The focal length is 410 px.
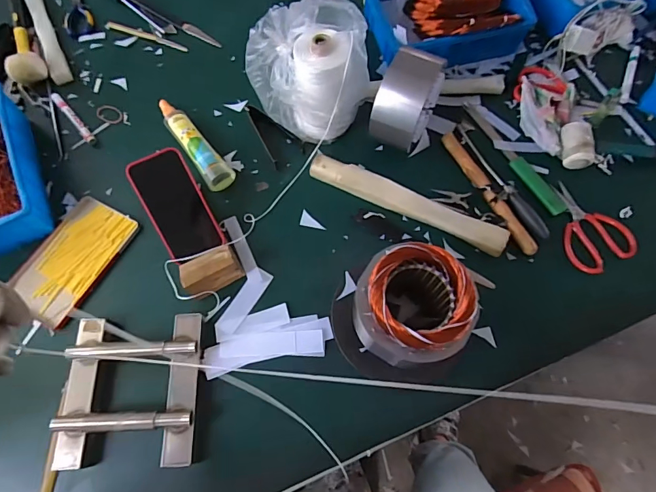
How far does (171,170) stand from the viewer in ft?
2.495

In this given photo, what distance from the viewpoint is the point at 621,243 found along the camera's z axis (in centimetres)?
64.1

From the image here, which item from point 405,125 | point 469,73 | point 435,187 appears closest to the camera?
point 405,125

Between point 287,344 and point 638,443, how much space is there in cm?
117.3

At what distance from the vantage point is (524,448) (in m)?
1.191

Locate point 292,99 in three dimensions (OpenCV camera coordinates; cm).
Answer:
(-5.6, -22.7, 64.0)

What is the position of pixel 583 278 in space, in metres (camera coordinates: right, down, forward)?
(0.393, 0.050, 0.635)

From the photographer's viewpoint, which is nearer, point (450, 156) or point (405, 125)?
point (405, 125)

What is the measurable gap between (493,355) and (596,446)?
887 mm

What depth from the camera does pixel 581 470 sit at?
74.0 centimetres

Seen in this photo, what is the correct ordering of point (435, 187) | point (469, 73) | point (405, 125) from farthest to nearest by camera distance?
point (469, 73), point (435, 187), point (405, 125)

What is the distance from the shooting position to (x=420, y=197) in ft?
2.145

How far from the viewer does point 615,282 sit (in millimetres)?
628

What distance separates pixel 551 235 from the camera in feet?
2.109

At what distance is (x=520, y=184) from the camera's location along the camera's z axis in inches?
26.80

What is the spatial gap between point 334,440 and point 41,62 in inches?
33.28

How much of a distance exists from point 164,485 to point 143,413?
93 mm

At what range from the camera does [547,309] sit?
0.631 meters

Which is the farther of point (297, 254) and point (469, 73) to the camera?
point (469, 73)

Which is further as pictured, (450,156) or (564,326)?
(450,156)

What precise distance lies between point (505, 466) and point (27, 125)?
1.396 metres

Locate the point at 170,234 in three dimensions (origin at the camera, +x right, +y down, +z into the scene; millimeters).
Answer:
(-296, -21, 774)

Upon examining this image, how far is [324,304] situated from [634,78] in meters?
0.696
